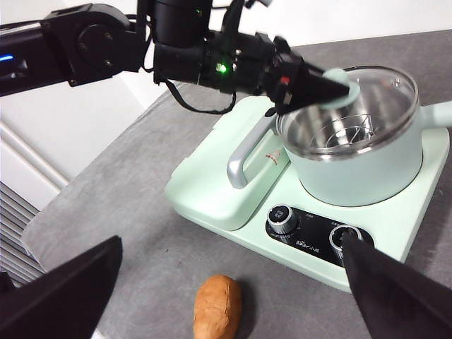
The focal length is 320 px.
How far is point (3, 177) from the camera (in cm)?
137.1
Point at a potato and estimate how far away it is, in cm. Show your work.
Position in the image: (217, 301)
Opposite edges: (194, 306), (241, 306)
Size in pixels = 241 − 194 = 47 px
Physical size ≈ 5.8 cm
Distance = focal length × physical size ÷ size in pixels = 320 × 5.8 ÷ 47 = 39.5 cm
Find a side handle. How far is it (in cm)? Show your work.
Position in the image: (236, 174)
Opposite edges: (231, 183), (270, 116)
Size in pixels = √((270 − 231)² + (183 − 116)²) = 78 px
Physical size ≈ 11.3 cm
Distance = focal length × physical size ÷ size in pixels = 320 × 11.3 ÷ 78 = 46.4 cm
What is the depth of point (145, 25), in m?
0.292
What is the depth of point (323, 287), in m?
0.390
